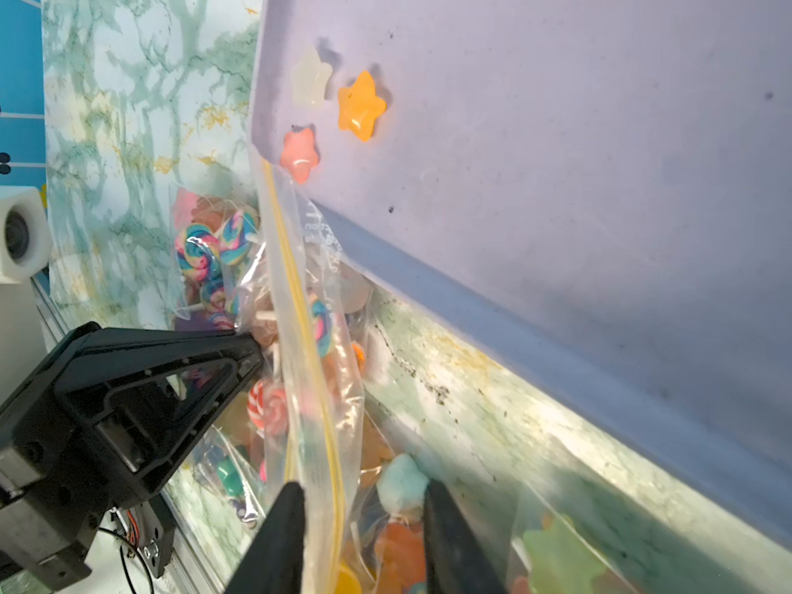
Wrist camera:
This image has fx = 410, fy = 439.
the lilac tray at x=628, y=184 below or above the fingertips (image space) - Above.
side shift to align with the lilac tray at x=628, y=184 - 7.0cm right.
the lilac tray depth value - 10.5cm.
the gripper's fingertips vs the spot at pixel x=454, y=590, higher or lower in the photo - Higher.
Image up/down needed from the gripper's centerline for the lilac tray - Up.
